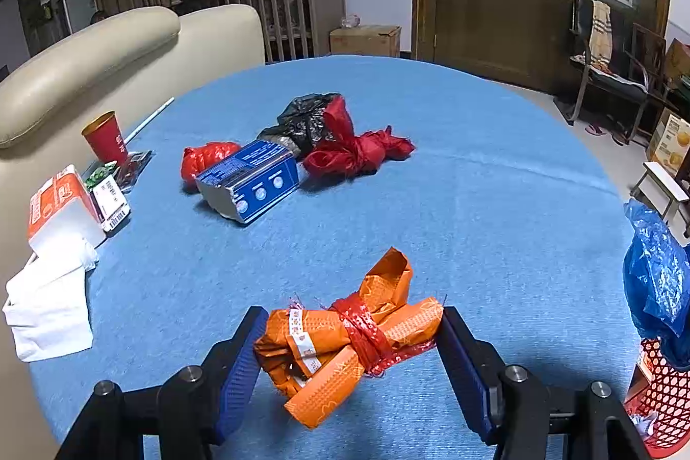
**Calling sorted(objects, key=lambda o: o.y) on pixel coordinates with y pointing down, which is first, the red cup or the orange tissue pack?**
the red cup

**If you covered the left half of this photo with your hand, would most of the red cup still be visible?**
no

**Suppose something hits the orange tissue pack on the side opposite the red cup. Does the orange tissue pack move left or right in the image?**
left

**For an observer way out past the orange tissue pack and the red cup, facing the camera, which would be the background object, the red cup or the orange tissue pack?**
the orange tissue pack

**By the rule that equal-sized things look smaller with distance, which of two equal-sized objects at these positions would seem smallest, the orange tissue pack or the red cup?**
the red cup

